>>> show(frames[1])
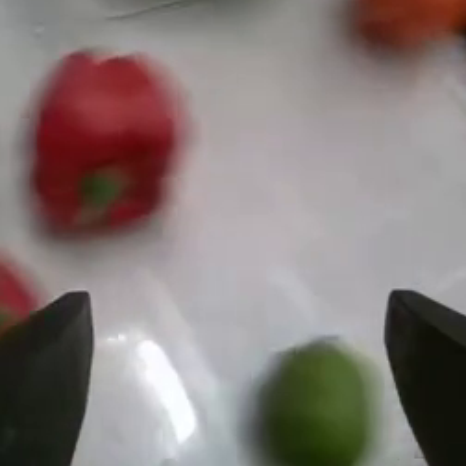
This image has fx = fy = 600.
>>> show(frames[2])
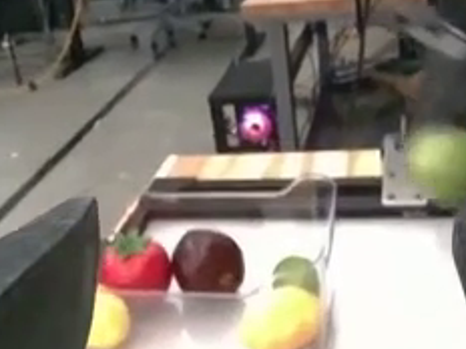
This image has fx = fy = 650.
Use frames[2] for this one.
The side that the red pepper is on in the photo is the left.
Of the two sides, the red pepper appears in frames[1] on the left.
